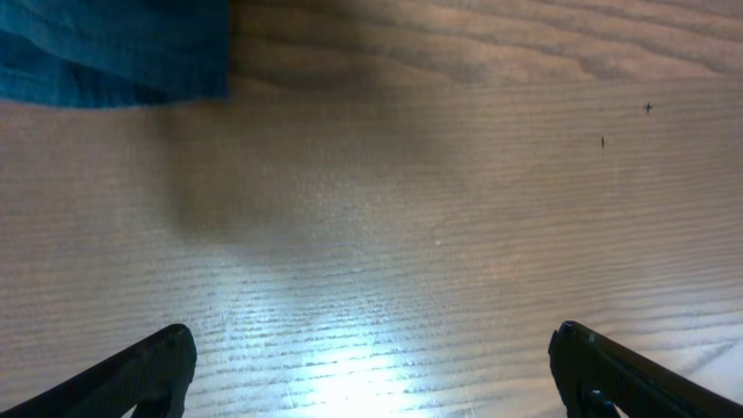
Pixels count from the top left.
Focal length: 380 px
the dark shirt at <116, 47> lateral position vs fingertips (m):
left by 0.095
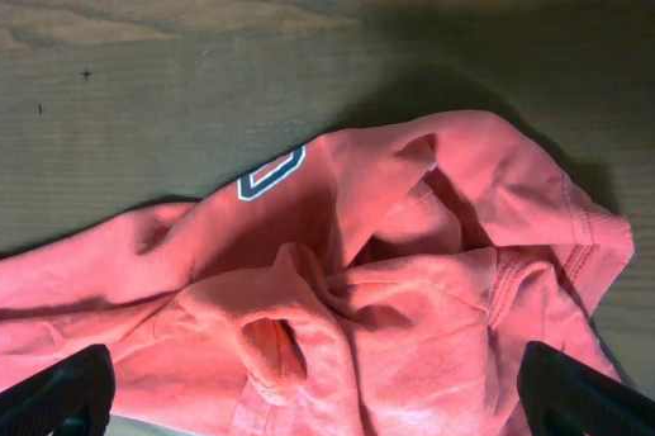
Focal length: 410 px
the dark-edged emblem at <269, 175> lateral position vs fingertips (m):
left by 0.025
